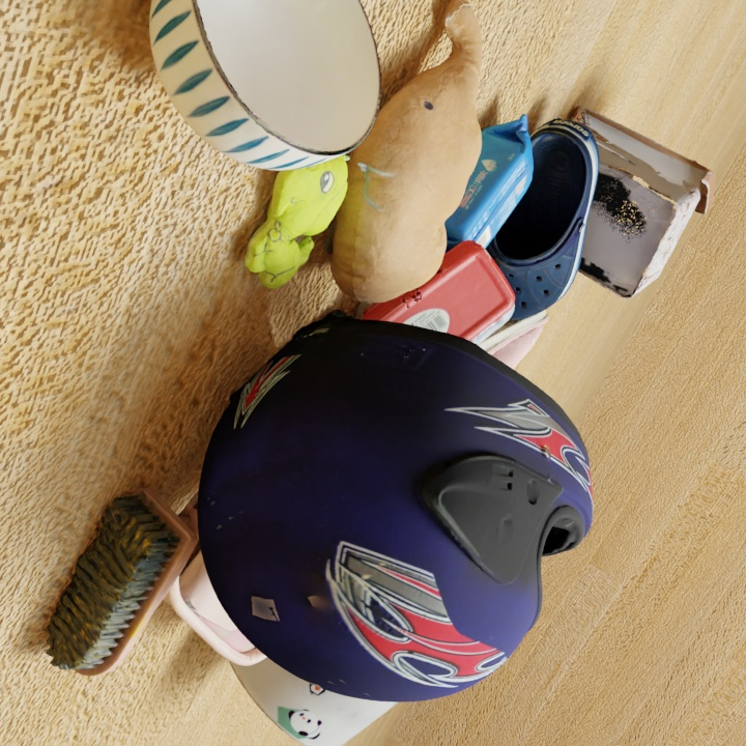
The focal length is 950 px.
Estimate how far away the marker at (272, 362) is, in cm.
77.3
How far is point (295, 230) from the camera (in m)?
0.619
